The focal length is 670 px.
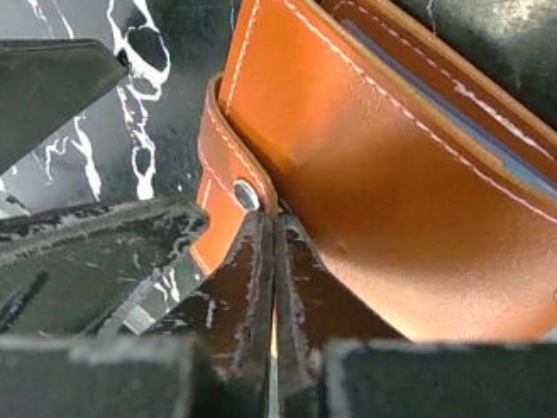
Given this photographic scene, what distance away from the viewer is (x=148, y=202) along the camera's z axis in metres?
0.14

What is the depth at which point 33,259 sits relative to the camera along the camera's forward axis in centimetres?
12.6

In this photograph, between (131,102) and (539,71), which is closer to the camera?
(539,71)

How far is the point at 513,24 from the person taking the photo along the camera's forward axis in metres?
0.10

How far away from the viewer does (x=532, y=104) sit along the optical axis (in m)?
0.11

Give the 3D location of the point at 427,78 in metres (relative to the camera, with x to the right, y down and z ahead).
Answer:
(0.026, -0.023, 0.114)

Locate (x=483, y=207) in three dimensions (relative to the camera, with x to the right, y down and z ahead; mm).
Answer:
(33, 0, 108)

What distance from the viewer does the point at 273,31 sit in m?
0.12

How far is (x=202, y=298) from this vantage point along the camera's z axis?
9.7 cm

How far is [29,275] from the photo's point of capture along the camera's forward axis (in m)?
0.13

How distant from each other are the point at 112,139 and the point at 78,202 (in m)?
0.06

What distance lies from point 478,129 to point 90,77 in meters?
0.12

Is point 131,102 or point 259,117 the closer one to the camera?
point 259,117

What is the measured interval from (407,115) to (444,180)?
0.041ft

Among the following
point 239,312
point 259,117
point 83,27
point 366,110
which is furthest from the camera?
point 83,27

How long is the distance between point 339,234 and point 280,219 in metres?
0.01

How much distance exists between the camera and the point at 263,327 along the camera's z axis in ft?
0.29

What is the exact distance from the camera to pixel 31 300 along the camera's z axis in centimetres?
13.3

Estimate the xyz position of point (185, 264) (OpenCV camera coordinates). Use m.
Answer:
(-0.032, 0.019, 0.234)

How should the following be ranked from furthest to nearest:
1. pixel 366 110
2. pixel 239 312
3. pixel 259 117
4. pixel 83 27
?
pixel 83 27 > pixel 259 117 > pixel 366 110 > pixel 239 312

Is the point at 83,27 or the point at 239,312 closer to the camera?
the point at 239,312

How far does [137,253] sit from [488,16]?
0.08 metres
